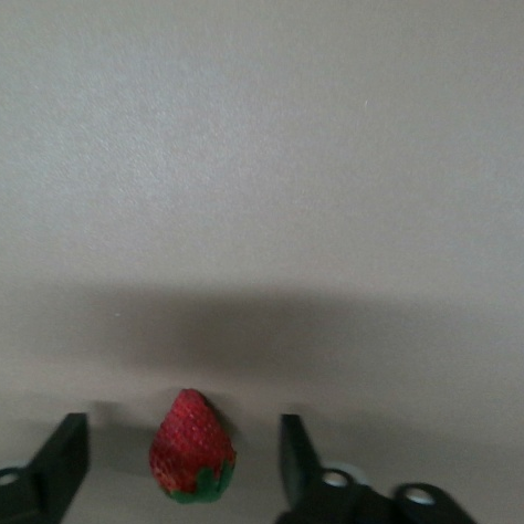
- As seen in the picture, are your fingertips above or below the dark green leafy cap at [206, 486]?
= Above.
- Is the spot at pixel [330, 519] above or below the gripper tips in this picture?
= Below.
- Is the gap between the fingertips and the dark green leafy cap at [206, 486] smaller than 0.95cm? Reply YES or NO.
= NO.
